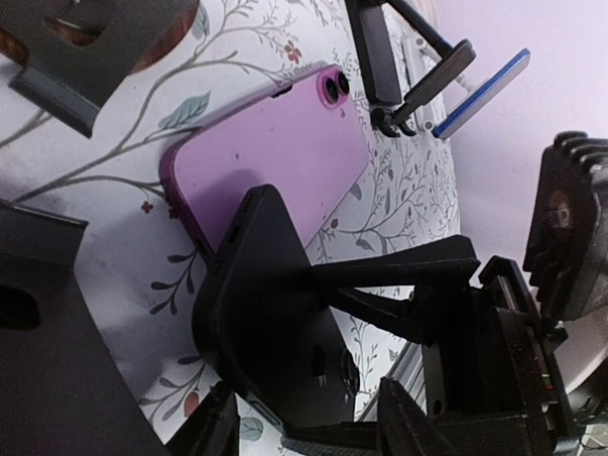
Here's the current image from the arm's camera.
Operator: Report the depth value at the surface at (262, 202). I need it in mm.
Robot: 112 millimetres
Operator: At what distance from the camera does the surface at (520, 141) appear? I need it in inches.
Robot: 19.8 inches
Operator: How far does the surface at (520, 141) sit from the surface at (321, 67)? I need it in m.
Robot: 0.480 metres
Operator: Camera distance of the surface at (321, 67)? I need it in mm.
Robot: 196 millimetres
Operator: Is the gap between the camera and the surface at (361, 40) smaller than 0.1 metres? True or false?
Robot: False
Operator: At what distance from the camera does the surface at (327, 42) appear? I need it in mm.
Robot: 202 millimetres
